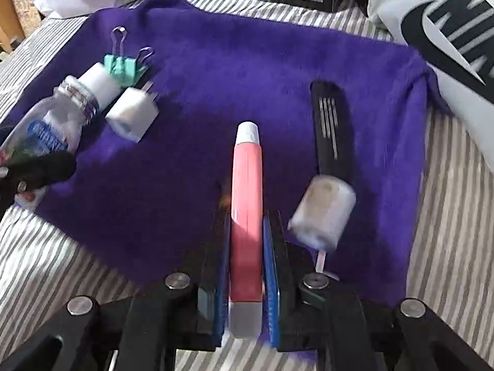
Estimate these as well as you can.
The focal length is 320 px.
Tell me the width of the pink tube in the real world. Use centimeters. Number only.
1.1
Find the depth of the pink tube. Use centimeters. Number only.
11.7
